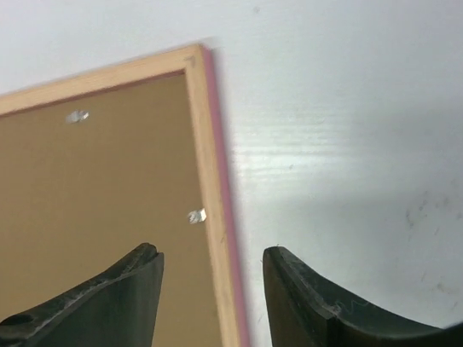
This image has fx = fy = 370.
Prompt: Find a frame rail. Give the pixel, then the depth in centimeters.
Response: (212,170), 28 cm

